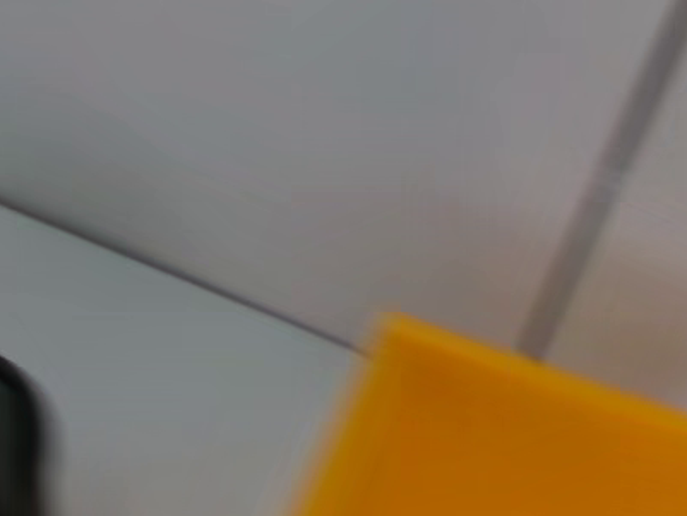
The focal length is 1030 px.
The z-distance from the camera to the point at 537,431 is thirty centimetres.
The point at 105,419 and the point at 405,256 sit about thirteen centimetres from each other.
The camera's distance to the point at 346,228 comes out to forty centimetres.
